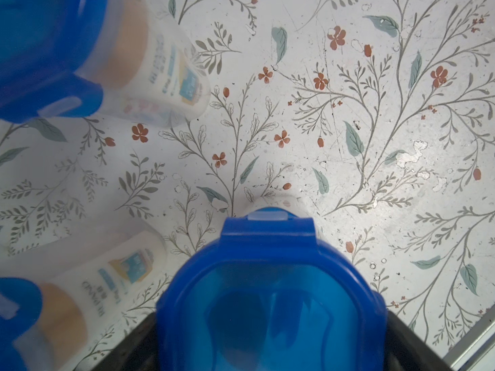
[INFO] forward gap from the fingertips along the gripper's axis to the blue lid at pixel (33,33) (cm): 2.3
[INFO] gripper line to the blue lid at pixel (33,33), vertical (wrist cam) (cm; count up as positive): 9.8
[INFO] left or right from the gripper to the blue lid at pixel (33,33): left
